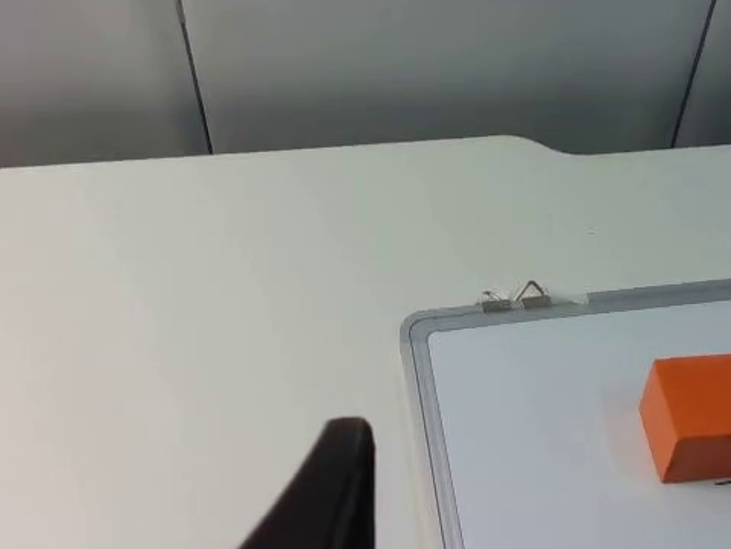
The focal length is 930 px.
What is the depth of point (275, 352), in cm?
58.9
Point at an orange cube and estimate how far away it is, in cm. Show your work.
Location: (704, 417)
Edges: (700, 354), (707, 480)
Apparent span = √((707 - 700)² + (480 - 354)²) = 126 px
Actual span ≈ 6.9 cm
Distance from the camera = focal length × actual span / apparent span = 930 × 6.9 / 126 = 50.9 cm
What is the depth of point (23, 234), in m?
0.658
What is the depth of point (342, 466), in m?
0.096
